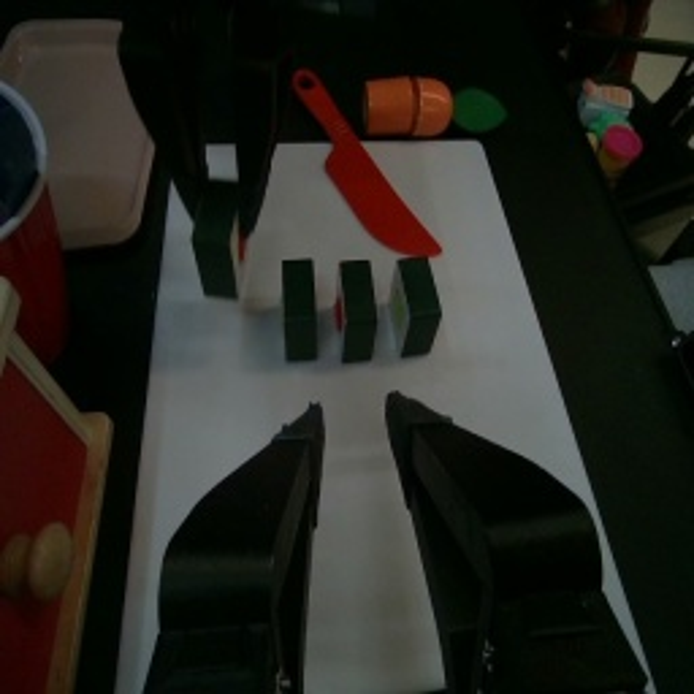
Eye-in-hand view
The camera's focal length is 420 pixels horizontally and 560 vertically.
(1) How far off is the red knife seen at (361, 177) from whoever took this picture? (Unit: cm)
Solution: 31.8 centimetres, roughly.
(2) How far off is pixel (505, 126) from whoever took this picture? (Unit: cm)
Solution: 36.3 centimetres, roughly.
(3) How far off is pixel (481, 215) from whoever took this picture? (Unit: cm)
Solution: 31.3 centimetres, roughly.
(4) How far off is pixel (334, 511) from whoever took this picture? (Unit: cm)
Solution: 21.8 centimetres, roughly.
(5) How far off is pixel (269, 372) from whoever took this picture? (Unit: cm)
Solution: 24.9 centimetres, roughly.
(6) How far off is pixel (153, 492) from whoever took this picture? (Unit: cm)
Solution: 21.7 centimetres, roughly.
